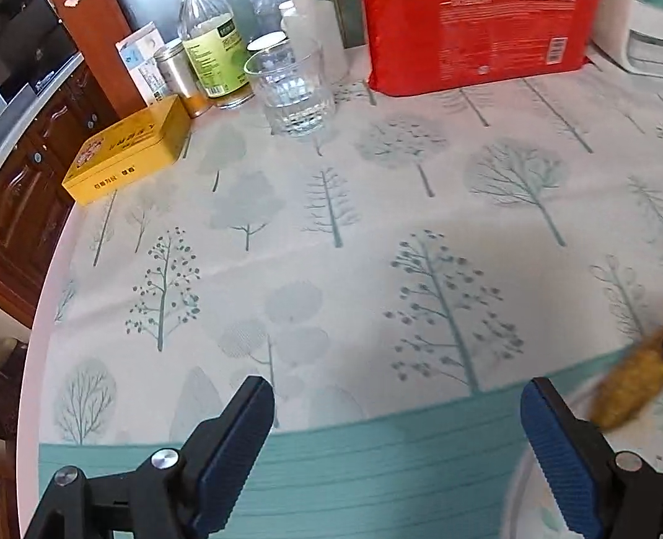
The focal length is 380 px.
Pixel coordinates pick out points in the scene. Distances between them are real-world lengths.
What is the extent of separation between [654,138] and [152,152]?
1.878 ft

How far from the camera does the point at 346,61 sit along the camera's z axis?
43.9 centimetres

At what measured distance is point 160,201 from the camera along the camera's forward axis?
39.7 centimetres

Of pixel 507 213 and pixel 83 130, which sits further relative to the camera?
pixel 83 130

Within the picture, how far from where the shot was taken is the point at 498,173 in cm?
29.9

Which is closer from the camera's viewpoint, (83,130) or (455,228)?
(455,228)

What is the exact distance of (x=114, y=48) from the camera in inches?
17.10

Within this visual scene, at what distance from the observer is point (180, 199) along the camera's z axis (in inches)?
15.24

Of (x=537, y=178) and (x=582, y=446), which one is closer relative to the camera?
(x=582, y=446)

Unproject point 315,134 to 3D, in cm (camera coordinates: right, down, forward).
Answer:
(-2.0, -14.2, 38.7)

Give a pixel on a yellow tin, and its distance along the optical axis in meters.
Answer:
(129, 149), 0.403 meters

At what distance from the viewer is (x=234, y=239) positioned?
331 mm

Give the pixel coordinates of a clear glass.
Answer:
[294,93]

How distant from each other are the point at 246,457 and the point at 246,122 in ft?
1.394

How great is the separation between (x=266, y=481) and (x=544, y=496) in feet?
0.556

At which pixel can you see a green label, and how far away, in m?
(209, 43), 0.389 m

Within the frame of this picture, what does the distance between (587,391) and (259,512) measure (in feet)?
0.725

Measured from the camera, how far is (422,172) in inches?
12.57

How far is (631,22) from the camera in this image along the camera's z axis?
27.9 cm

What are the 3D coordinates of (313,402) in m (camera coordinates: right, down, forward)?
(-0.013, 0.085, 0.234)

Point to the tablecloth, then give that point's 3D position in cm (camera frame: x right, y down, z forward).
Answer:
[364, 247], at (2.5, -1.6, 28.9)
